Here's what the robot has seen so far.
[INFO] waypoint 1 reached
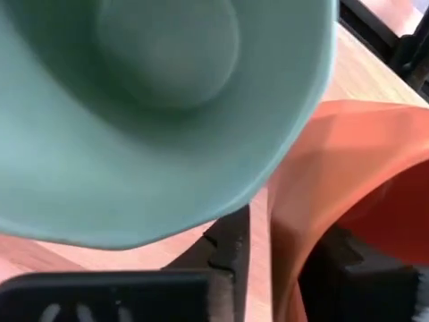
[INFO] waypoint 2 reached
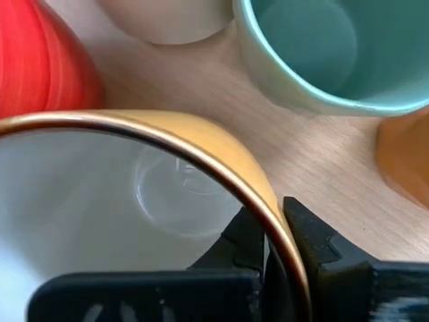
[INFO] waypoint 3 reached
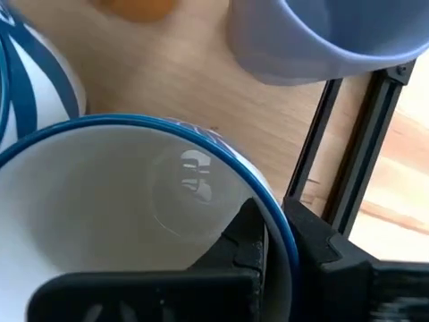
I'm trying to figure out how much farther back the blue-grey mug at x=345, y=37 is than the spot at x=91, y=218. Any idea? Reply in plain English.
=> Looks like 1.8 inches.
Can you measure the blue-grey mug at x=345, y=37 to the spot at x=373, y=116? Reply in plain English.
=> Close to 3.4 inches.
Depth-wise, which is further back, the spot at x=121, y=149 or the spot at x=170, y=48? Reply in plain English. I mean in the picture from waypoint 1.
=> The spot at x=170, y=48 is more distant.
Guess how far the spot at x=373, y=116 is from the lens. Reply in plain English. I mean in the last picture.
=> Roughly 9.1 inches.
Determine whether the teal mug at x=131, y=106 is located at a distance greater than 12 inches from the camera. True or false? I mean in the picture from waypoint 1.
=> False.
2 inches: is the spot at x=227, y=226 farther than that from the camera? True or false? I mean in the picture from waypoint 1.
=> True.
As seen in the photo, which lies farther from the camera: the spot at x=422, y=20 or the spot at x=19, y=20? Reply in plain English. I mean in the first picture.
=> It's the spot at x=422, y=20.
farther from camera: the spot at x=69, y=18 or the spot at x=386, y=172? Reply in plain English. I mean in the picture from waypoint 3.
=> Farther: the spot at x=386, y=172
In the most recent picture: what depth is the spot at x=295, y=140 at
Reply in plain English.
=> Estimated at 7.7 inches.
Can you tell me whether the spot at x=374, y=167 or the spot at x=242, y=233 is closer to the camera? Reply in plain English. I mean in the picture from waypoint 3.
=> The spot at x=242, y=233, it seems.
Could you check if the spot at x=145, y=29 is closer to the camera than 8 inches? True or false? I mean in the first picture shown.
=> True.
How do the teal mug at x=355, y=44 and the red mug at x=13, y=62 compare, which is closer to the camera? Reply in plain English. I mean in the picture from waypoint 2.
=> The red mug is in front.
